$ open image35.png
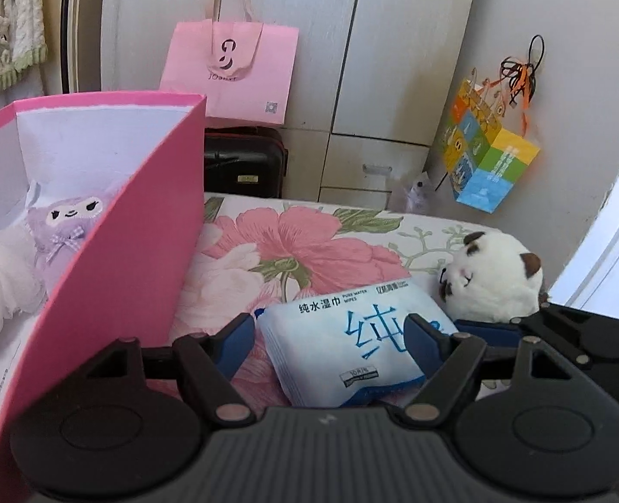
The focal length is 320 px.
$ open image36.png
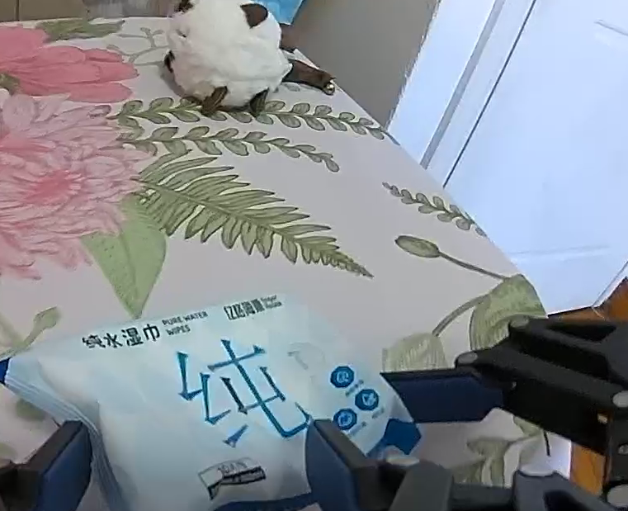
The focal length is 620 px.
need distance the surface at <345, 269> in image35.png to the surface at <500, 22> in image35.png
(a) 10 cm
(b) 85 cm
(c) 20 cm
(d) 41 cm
(b)
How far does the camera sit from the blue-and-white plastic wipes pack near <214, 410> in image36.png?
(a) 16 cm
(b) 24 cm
(a)
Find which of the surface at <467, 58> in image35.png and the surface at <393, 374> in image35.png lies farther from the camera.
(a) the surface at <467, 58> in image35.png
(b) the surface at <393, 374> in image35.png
(a)
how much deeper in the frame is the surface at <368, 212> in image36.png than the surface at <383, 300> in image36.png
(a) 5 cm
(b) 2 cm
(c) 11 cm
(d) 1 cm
(a)
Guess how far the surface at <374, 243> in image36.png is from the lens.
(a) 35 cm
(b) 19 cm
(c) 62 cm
(a)
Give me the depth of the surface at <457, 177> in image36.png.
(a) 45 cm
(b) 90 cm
(b)
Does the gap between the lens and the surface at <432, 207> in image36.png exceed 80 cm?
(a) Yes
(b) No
(b)
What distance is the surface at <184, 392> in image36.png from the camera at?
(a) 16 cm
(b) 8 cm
(a)
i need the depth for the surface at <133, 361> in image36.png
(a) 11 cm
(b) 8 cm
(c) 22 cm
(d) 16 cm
(d)
